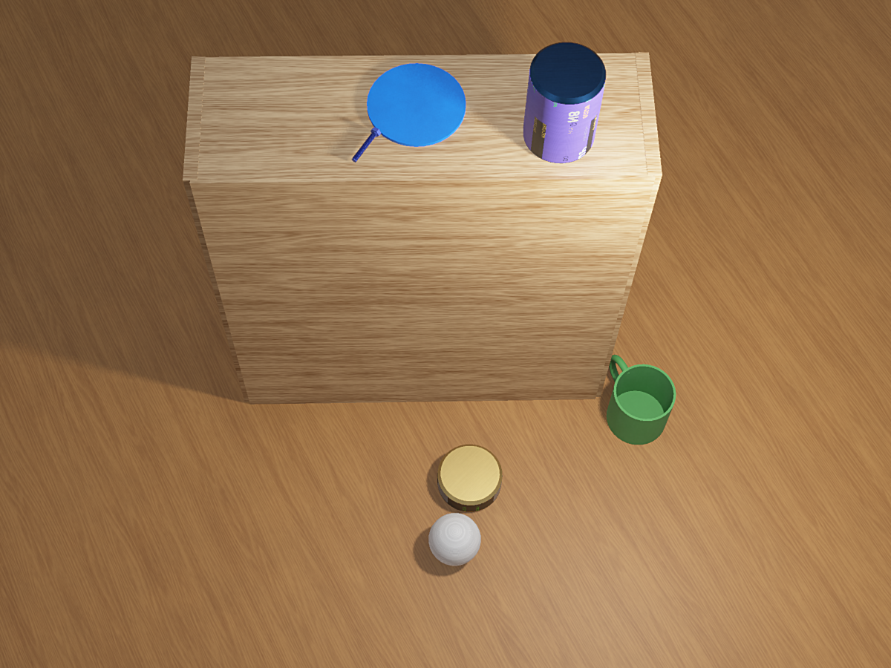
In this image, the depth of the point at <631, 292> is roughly 2.00 m.
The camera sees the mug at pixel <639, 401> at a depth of 1.92 m.
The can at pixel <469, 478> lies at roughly 1.83 m from the camera.
